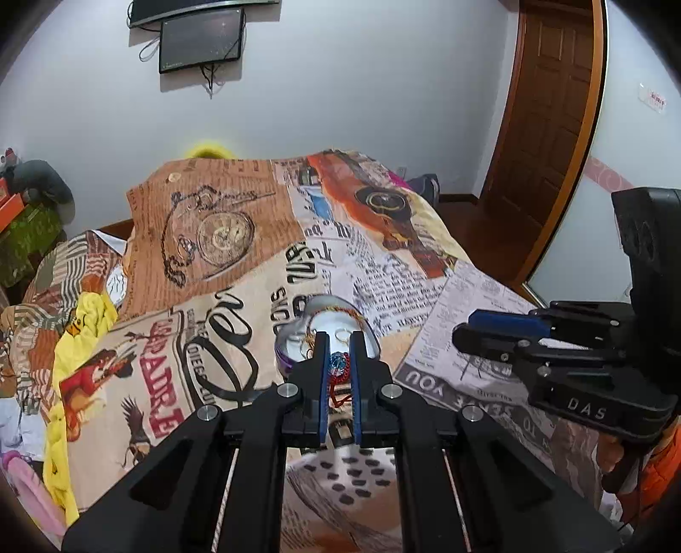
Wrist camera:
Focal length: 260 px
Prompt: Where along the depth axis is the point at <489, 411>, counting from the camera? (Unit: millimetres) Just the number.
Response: 201

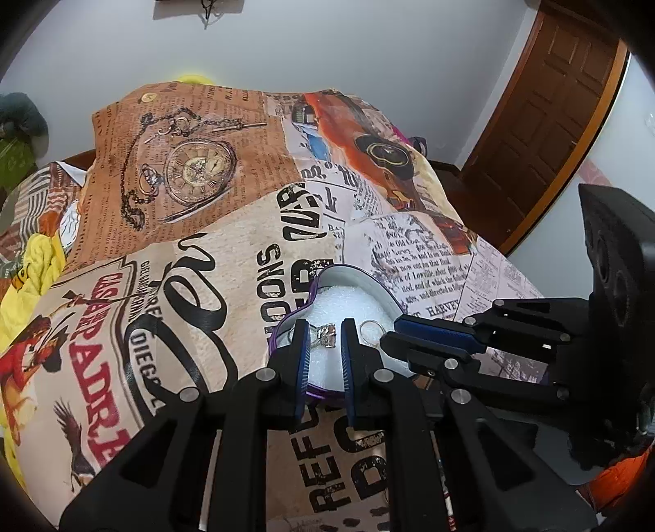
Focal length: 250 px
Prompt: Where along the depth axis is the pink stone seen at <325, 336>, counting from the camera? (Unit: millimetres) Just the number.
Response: 155

